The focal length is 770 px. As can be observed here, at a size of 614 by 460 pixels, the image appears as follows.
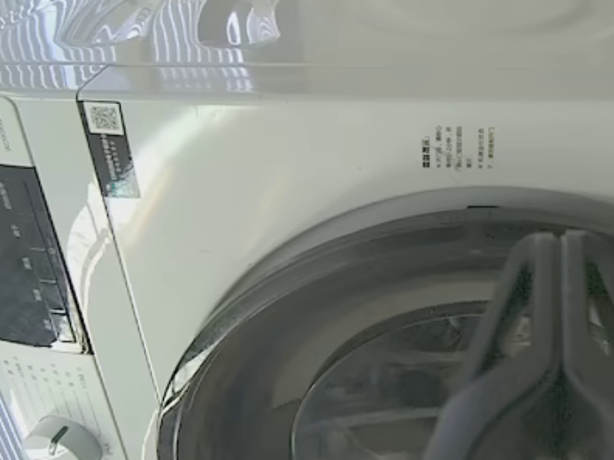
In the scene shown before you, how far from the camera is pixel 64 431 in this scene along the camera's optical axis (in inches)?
23.16

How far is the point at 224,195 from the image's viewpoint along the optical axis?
46.8 centimetres

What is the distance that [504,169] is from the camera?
427 millimetres

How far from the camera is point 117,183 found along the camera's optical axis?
480 mm

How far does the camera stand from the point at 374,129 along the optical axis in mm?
431

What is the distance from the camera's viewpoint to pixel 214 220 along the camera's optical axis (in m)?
0.477

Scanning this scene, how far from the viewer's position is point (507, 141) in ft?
1.376

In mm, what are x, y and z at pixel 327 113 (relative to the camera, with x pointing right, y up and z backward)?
(11, 63, -432)

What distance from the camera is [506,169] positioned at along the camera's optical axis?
1.401 ft

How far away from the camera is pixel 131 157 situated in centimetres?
46.9

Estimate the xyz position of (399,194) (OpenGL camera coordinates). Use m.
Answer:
(0.052, 0.019, -0.445)
